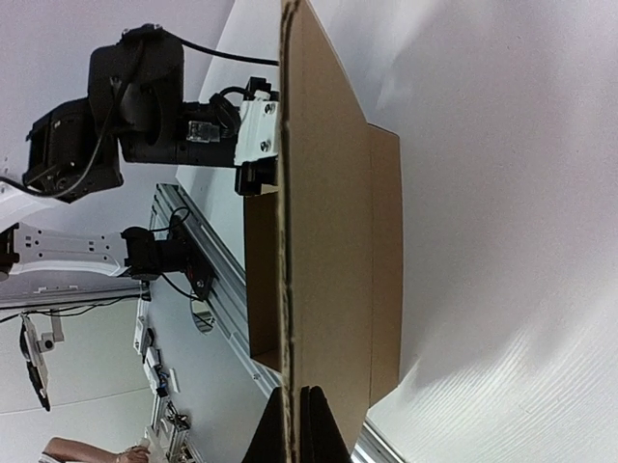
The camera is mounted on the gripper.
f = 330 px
Which object lies further away from the lens, the point at x=206, y=36 or the point at x=374, y=117?
The point at x=206, y=36

How far is the point at x=374, y=117 from the point at x=81, y=92 in centimetres?
52.3 centimeters

Quick one: depth of the point at x=583, y=326 in centimetres?
19.0 centimeters

Estimate the true distance between the point at x=206, y=36 and the point at x=131, y=31. Report lengths in centimetres.
46.0 centimeters

Which would the camera see as farther away: the point at x=131, y=31 or the point at x=52, y=238?
The point at x=52, y=238

